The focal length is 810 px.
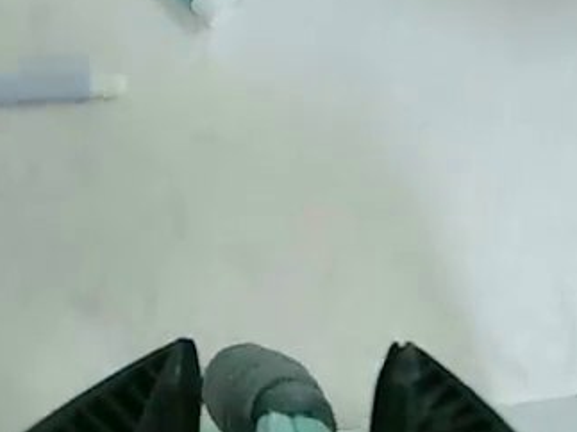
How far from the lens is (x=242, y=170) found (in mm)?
333

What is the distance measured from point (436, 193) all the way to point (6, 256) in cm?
17.7

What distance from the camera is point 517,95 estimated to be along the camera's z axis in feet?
1.164

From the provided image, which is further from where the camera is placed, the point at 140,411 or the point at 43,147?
the point at 43,147

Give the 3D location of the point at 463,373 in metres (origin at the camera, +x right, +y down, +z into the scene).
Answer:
(0.069, 0.063, 0.332)

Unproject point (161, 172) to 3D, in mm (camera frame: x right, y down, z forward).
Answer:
(-52, -18, 328)

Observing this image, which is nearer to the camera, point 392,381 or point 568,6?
point 392,381

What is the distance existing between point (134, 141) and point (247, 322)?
87 millimetres

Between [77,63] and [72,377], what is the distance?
12.8cm

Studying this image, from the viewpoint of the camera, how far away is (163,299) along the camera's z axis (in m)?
0.320

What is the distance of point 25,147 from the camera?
320mm

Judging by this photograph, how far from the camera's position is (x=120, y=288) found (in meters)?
0.318

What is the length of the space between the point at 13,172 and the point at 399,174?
6.21 inches

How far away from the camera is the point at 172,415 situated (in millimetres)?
122

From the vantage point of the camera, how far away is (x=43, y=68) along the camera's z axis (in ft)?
1.071

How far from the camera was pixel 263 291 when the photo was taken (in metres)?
0.327

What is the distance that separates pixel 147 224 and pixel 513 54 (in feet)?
0.561

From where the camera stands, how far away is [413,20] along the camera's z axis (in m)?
0.355

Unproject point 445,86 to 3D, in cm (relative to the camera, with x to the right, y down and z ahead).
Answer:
(6.6, -5.4, 35.2)

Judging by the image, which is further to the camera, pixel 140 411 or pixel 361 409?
pixel 361 409

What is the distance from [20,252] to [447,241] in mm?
173
